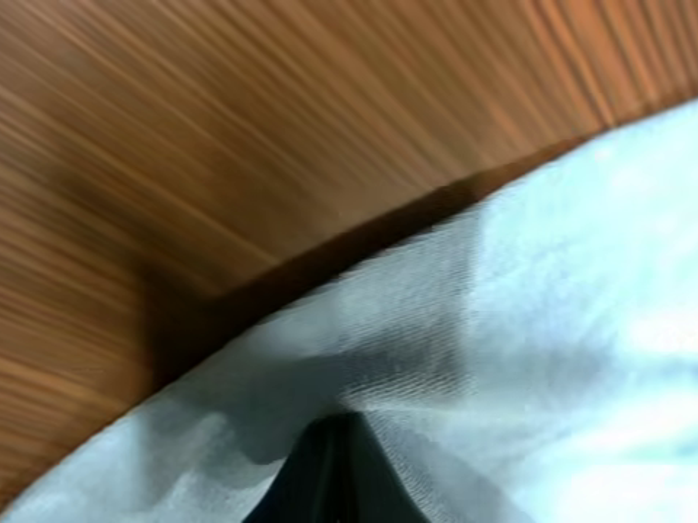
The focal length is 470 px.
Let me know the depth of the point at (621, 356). That's 10.9 centimeters.
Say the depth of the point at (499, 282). 8.9 centimeters or so.
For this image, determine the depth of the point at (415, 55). I'd say 6.8 centimeters.
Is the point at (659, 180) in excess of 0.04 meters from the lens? yes
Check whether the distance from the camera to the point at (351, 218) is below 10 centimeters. yes
